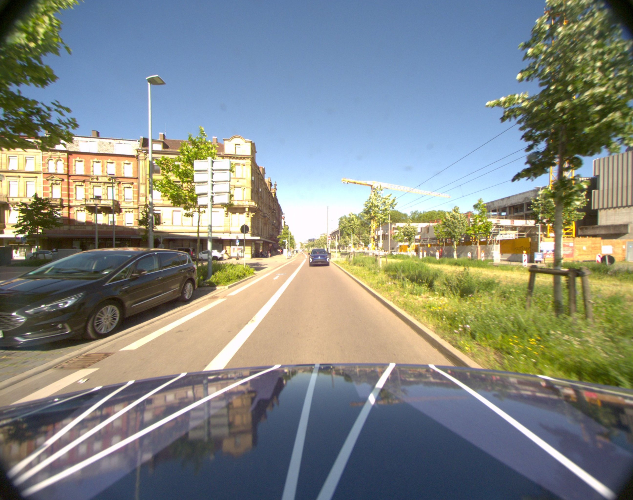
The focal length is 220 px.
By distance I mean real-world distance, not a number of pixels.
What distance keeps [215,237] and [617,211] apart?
65870 mm

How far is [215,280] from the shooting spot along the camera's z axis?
9.74 metres

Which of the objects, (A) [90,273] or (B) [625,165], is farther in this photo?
(B) [625,165]

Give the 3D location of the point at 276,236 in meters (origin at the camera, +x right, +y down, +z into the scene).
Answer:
(-12.89, -4.99, 69.88)

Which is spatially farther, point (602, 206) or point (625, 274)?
point (602, 206)

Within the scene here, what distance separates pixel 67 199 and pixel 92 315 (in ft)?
141

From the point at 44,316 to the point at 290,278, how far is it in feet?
32.2

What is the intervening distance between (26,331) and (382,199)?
43.2ft

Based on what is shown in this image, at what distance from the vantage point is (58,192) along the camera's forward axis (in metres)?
31.7

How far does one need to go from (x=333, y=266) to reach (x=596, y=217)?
5233 cm

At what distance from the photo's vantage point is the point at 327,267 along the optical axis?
62.1 feet

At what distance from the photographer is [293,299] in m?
7.60

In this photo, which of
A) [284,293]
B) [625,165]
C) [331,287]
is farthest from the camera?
[625,165]

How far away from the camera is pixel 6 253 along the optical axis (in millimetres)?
20106

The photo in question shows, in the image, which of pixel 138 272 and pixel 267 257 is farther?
pixel 267 257

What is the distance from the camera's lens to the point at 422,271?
11664mm

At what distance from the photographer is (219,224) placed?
115 feet

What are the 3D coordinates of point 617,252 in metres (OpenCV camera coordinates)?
(34.06, 0.04, 25.25)

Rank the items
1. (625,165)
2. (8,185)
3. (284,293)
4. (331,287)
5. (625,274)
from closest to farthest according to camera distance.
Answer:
(284,293) < (331,287) < (625,274) < (8,185) < (625,165)

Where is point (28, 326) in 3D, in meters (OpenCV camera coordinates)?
(-4.27, 1.09, 3.28)

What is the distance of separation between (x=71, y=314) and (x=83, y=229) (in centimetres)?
4177

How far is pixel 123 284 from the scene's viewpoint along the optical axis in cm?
461

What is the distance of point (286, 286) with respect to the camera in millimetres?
10233
